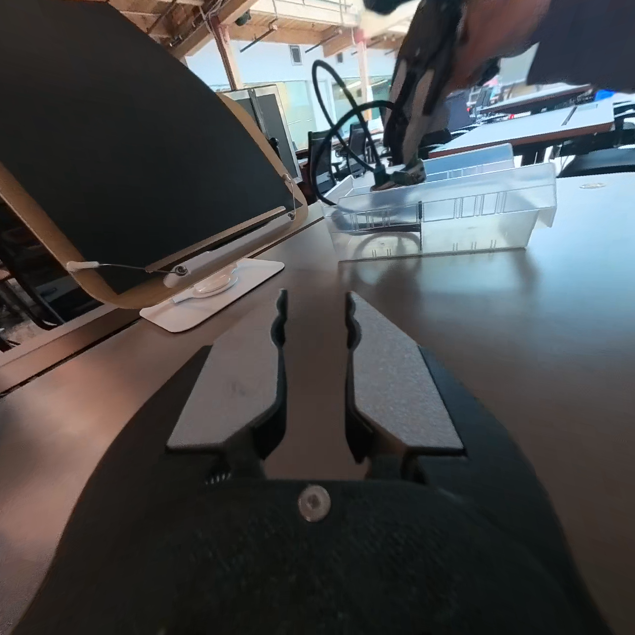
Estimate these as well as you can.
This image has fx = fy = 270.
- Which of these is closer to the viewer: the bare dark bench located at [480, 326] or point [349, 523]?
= point [349, 523]
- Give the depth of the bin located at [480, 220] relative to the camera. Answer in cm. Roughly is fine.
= 35
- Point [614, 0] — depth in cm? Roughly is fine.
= 23
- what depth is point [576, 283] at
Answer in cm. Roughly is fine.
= 27
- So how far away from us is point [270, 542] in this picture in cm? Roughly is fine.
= 5
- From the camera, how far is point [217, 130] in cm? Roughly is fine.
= 38
